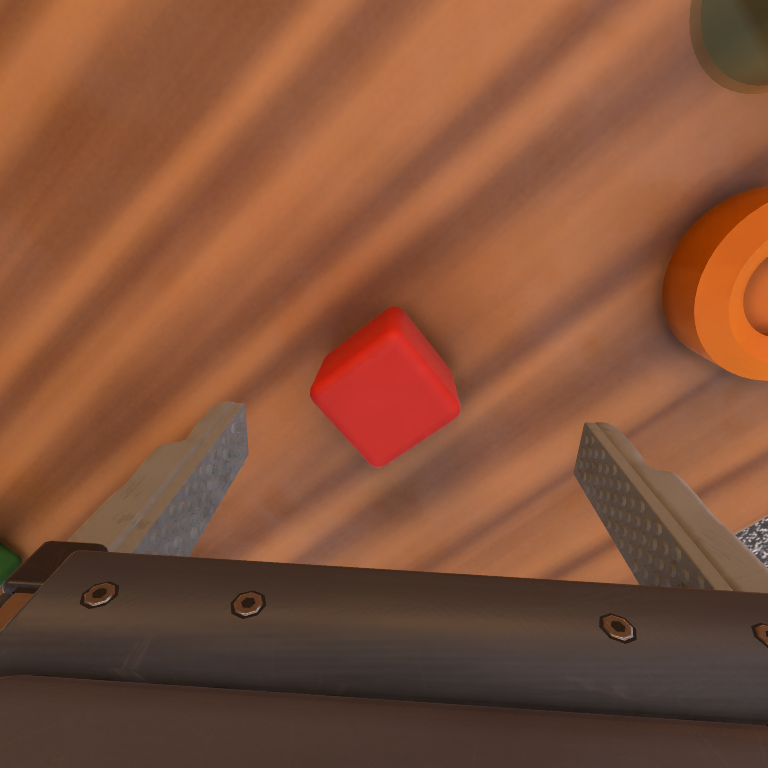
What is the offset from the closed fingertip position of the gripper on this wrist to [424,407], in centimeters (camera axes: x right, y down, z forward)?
(0.6, -1.0, 1.4)

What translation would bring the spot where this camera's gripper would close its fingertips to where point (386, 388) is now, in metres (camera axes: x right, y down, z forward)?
(-0.008, -0.017, 0.012)

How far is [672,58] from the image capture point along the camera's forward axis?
0.558ft

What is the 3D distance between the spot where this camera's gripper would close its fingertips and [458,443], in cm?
7.4

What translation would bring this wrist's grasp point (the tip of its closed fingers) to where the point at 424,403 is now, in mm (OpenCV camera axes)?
(5, -11, 14)

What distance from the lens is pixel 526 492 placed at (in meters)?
0.240

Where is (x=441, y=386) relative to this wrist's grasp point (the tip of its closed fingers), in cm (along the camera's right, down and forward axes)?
(1.2, -1.7, 1.3)

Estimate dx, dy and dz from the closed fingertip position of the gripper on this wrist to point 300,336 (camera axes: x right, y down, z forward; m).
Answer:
(-0.046, -0.039, 0.051)

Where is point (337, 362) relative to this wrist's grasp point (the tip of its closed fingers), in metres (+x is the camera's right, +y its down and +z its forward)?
(-0.027, -0.026, 0.020)

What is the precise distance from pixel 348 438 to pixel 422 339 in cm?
5.0

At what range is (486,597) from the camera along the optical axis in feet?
0.229

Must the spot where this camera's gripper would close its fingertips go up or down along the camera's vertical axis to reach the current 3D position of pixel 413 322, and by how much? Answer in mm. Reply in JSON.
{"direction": "up", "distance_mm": 45}

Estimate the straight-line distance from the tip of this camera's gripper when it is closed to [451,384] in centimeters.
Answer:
3.7

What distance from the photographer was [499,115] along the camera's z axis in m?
0.179

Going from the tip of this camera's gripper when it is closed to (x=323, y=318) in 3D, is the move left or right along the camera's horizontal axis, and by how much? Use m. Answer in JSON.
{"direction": "left", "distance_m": 0.035}

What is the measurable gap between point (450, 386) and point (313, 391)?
0.052 m

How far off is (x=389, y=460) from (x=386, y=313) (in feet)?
0.191

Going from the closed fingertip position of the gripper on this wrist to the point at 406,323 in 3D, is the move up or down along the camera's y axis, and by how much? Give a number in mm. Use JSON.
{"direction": "up", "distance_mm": 42}

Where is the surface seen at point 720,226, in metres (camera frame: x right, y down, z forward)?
(0.121, -0.057, 0.175)

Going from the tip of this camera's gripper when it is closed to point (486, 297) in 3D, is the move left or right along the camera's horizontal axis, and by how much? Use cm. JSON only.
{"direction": "right", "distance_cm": 3.4}
